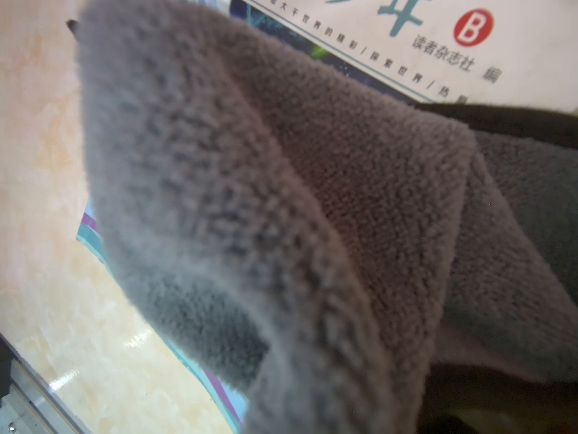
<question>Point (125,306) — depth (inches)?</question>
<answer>7 inches</answer>
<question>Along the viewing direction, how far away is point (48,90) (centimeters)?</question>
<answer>20 centimeters</answer>
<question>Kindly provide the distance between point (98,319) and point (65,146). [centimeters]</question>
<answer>13 centimeters</answer>
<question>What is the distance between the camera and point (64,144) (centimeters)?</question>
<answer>20 centimeters</answer>
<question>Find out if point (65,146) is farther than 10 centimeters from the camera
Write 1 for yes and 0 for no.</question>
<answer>1</answer>
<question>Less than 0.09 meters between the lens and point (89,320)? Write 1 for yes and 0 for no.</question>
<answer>0</answer>
